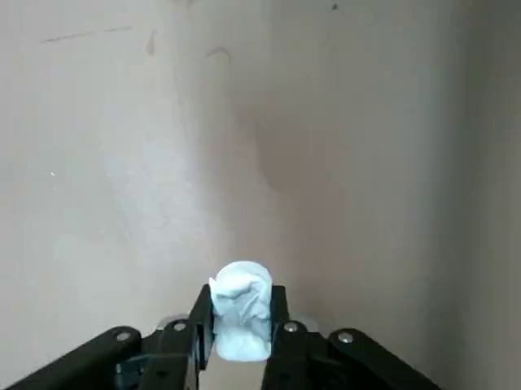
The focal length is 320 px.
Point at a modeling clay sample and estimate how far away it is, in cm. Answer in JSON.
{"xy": [241, 284], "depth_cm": 14.1}
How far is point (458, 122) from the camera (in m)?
0.225
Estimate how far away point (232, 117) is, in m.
0.225
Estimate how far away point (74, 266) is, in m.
0.259
